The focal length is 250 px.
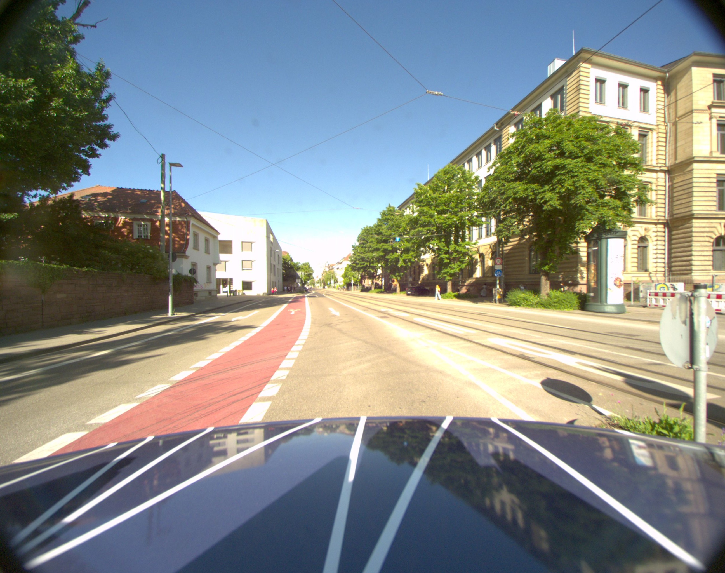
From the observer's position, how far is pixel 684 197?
20.7m

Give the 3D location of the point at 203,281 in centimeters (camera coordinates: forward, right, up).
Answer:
(2708, -1704, 85)

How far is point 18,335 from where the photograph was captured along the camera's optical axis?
880 cm

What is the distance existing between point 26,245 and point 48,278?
4.51 m

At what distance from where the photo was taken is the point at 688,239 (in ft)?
67.0

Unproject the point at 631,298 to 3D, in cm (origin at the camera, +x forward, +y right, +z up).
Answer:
(1942, 2043, -71)

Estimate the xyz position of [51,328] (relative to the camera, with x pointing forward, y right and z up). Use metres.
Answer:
(9.93, -12.19, -1.51)

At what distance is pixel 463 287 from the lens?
35.1 m

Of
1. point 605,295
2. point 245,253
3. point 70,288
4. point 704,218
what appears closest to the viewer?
point 70,288

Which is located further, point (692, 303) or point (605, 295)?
point (692, 303)

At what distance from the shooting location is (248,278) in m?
45.0

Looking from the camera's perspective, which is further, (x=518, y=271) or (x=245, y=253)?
(x=245, y=253)

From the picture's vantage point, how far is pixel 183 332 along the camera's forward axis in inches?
404

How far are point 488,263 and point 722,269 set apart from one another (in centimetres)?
1762

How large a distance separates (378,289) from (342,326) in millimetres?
48347

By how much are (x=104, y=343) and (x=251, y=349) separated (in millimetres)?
5936

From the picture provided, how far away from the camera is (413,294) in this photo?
3915 cm

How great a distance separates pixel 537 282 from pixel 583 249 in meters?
4.47

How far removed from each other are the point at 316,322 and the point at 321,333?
286 cm

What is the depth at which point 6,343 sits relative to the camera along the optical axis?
8.00 meters

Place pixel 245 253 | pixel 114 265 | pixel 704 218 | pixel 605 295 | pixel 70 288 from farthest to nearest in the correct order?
pixel 245 253 → pixel 704 218 → pixel 114 265 → pixel 605 295 → pixel 70 288

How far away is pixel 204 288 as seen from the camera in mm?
27175

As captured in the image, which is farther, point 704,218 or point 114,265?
point 704,218
